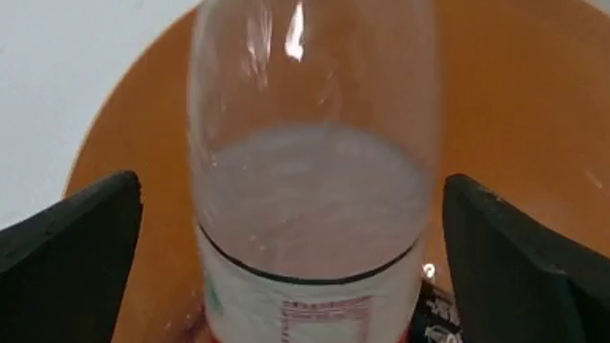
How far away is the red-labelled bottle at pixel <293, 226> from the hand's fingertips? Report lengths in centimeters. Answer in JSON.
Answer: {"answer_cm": 0.9}
